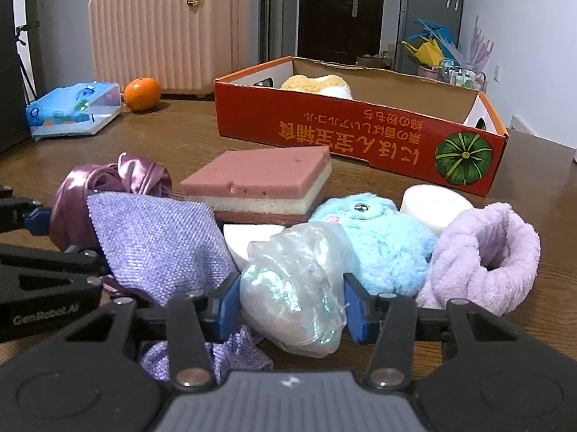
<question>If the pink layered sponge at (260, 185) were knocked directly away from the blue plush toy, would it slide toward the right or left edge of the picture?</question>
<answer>left</answer>
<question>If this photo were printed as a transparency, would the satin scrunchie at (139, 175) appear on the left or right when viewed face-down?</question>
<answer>right</answer>
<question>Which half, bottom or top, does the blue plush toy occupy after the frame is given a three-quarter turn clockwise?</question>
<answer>top</answer>
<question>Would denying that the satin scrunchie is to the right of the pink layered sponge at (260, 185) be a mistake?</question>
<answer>no</answer>
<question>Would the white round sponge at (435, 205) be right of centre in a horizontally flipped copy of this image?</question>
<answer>no</answer>
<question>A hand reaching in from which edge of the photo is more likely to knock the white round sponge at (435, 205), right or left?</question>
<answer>right</answer>
